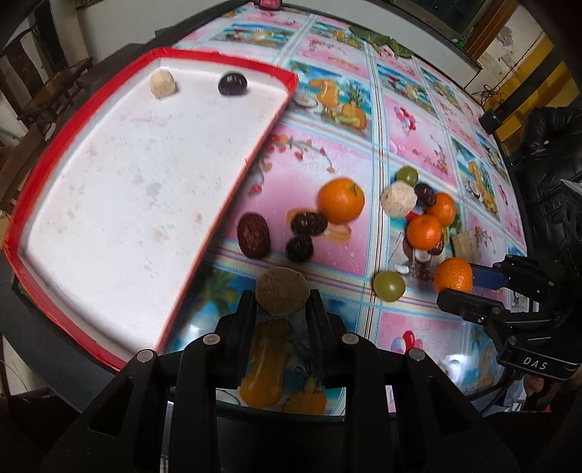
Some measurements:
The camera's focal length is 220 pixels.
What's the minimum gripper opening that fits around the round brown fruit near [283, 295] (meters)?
I'd say 0.026 meters.
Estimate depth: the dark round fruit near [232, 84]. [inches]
Looks like 7.2 inches.
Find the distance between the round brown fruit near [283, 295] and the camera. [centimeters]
Close to 10.9 centimeters.
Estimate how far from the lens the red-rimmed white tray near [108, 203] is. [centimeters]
Depth: 14.4 centimeters.
